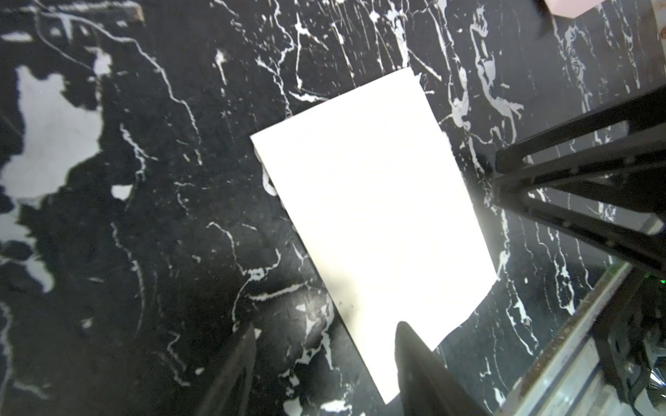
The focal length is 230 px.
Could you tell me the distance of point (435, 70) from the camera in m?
0.149

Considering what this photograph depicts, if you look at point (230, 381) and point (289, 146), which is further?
point (289, 146)

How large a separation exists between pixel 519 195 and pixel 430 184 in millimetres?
43

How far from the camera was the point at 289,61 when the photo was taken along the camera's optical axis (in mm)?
112

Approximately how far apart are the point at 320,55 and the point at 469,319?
6.72 inches

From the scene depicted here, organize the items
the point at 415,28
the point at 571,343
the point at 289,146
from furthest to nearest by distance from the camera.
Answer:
the point at 571,343
the point at 415,28
the point at 289,146

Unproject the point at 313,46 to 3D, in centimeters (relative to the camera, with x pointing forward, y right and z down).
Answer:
(11.7, -0.6, -7.4)

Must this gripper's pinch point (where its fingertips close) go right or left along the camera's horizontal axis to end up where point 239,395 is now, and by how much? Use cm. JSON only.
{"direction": "left", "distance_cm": 3.0}

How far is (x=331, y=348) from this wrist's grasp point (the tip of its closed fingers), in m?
0.023

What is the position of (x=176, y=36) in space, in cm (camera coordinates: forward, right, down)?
(9.4, -6.1, -6.3)

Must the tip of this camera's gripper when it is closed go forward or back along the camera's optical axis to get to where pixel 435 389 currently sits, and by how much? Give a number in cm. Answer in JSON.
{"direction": "back", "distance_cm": 3.3}

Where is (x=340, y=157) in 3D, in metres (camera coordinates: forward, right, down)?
(0.120, 0.007, -0.022)

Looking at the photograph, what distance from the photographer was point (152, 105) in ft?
0.296

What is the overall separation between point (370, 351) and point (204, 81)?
142 mm

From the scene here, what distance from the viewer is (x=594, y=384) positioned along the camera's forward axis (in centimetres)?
19.7

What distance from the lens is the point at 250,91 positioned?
0.343 feet

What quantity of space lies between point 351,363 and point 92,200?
12.6 cm

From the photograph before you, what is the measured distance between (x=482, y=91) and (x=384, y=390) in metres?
0.190

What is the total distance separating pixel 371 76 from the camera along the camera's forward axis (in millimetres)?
130

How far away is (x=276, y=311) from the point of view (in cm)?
10.3

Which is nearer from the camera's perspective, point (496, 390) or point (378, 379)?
point (378, 379)

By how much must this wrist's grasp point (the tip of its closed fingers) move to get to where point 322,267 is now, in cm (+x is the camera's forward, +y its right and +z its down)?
(1.7, -0.2, -2.1)

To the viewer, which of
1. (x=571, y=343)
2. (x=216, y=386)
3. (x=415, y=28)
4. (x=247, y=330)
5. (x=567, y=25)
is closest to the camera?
(x=216, y=386)

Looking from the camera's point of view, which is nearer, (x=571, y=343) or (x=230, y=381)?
(x=230, y=381)

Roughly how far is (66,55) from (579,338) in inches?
14.05

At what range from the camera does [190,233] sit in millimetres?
93

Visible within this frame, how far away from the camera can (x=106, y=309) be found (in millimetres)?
82
